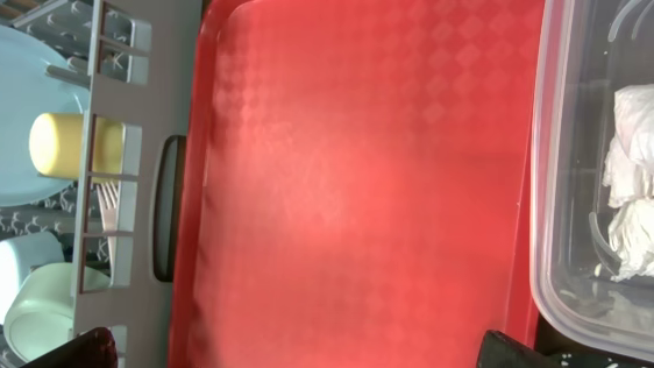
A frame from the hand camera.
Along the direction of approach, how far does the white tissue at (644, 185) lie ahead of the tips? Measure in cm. 8.4 centimeters
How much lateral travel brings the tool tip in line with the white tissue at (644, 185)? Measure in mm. right: 153 millimeters
